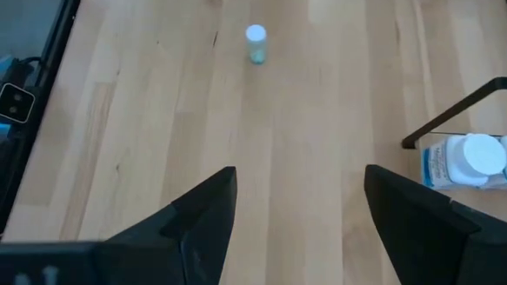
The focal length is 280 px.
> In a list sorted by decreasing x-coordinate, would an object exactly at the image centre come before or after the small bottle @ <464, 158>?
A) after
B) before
A
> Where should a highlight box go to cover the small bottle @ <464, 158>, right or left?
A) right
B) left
A
